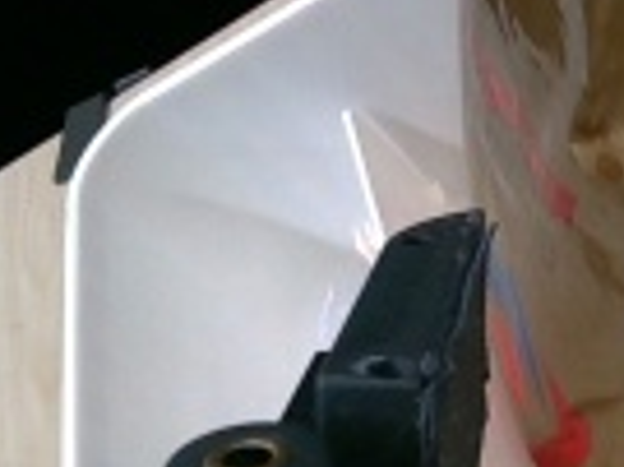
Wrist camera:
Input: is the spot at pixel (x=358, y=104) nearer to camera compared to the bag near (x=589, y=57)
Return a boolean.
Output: false
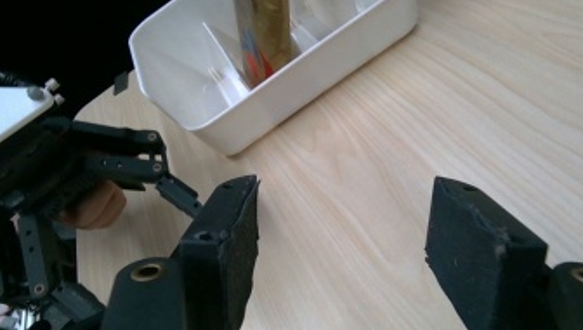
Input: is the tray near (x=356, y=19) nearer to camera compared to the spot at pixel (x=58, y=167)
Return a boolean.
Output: false
